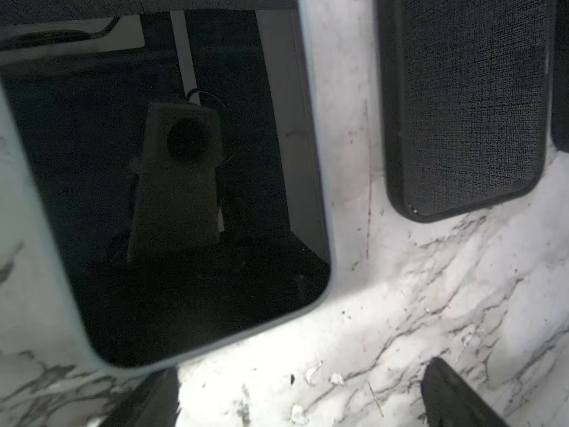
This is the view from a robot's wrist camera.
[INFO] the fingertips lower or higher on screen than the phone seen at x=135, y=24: lower
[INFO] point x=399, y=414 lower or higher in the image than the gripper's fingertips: lower
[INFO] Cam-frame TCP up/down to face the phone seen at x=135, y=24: up
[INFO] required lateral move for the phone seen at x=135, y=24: left
